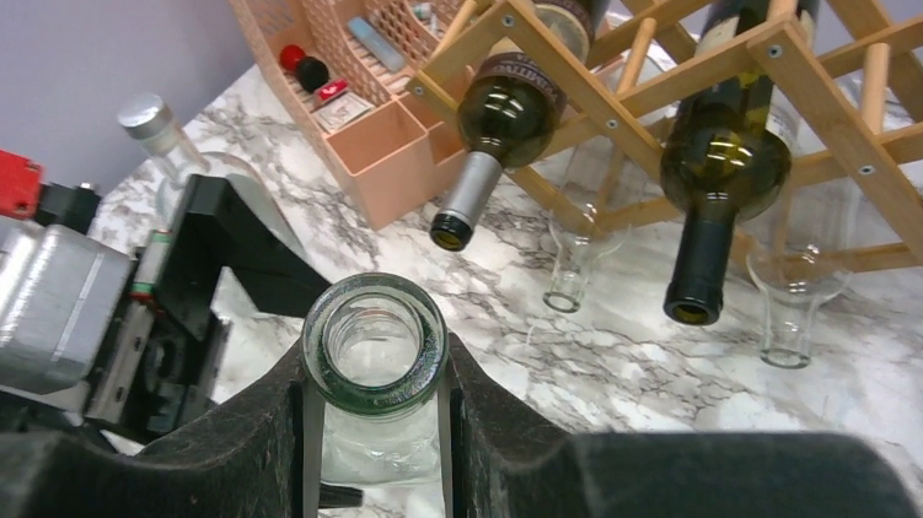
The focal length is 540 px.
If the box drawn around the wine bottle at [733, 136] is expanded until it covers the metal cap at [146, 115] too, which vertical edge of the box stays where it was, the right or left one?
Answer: right
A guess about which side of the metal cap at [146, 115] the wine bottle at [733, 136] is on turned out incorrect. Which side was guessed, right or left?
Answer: left
